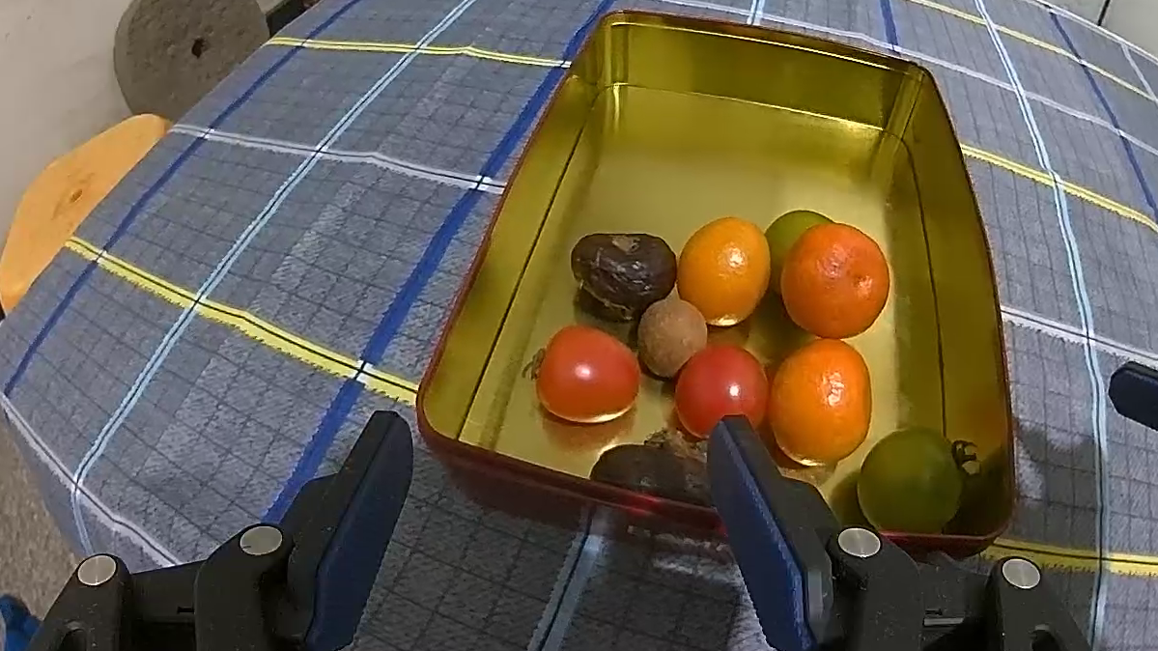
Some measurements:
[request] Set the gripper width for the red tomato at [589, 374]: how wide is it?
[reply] 3.3 centimeters
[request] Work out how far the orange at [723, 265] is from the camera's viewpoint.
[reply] 19.8 centimeters
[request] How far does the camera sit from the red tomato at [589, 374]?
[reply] 18.4 centimeters
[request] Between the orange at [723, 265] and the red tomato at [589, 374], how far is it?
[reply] 6.0 centimeters
